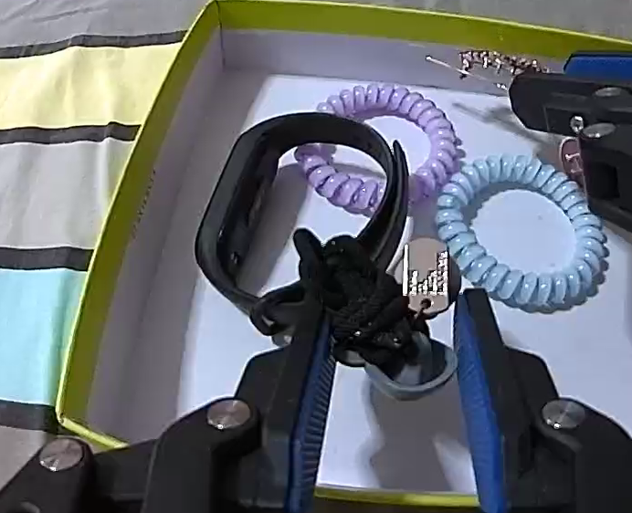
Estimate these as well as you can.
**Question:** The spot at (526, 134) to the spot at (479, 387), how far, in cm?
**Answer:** ~12.7cm

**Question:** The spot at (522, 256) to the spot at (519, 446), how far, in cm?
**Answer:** ~10.1cm

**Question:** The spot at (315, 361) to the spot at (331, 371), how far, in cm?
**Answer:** ~1.8cm

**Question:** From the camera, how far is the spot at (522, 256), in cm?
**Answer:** 16.5cm from the camera.

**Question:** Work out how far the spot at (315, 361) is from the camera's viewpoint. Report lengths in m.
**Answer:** It's 0.100m away.

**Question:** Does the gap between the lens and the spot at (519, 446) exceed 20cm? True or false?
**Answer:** false

